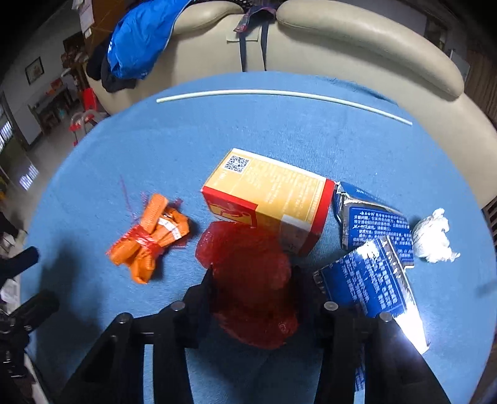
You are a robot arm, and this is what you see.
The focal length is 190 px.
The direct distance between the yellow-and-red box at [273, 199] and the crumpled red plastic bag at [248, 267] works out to 4.2 cm.
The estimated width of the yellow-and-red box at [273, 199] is 4.8 cm.
